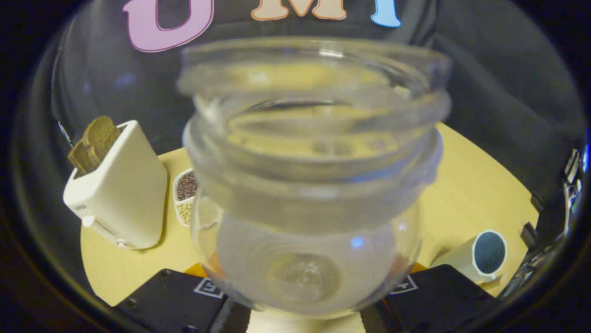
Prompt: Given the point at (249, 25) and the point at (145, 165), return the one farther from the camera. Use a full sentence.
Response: Checking the point at (249, 25) against the point at (145, 165), the farther from the camera turns out to be the point at (249, 25).

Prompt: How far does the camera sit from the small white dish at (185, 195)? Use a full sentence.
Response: The camera is separated from the small white dish at (185, 195) by 28.7 centimetres.

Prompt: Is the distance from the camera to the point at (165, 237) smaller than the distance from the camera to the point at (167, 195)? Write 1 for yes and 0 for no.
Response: 1

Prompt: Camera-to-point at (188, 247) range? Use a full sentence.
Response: The photo places the point at (188, 247) at a depth of 23.4 centimetres.

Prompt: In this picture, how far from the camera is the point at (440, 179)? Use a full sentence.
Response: From the viewpoint of this photo, the point at (440, 179) is 31.6 centimetres away.

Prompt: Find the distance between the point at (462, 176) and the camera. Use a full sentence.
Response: The depth at the point at (462, 176) is 31.2 centimetres.

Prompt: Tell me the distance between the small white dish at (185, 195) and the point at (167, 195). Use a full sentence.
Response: From the small white dish at (185, 195) to the point at (167, 195) it is 5.8 centimetres.

